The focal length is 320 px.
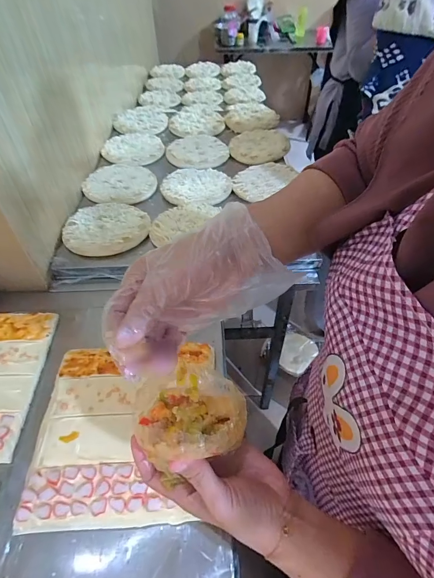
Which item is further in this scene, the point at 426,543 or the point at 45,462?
the point at 45,462

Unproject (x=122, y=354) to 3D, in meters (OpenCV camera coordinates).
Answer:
(-0.061, 0.043, 0.210)

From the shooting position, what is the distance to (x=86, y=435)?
455 mm

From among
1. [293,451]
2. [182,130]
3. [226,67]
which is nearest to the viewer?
[293,451]

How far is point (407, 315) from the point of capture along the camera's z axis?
0.161 meters

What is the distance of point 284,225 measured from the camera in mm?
279

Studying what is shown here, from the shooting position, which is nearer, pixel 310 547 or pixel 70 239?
pixel 310 547

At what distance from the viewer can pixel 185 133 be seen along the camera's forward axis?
1192 mm

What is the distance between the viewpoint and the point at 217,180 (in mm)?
940

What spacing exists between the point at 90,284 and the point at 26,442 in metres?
0.351

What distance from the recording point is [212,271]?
0.759 ft

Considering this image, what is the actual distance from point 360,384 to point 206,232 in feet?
0.473

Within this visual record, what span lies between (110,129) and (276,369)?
1.074 metres

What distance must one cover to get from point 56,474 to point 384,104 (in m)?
0.805

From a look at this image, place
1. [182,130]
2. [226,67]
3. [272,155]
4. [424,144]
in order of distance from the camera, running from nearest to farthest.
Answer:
1. [424,144]
2. [272,155]
3. [182,130]
4. [226,67]

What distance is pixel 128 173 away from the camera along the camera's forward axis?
96.7 centimetres

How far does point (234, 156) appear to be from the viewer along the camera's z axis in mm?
1077

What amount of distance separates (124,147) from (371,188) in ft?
3.534

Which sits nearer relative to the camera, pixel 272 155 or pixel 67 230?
pixel 67 230

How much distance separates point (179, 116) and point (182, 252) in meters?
1.222

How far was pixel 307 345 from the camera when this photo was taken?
3.703ft

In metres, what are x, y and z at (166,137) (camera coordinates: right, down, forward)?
(-0.186, -0.557, 1.189)

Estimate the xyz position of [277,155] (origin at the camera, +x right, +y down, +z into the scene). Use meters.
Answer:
(0.195, -0.431, 1.046)
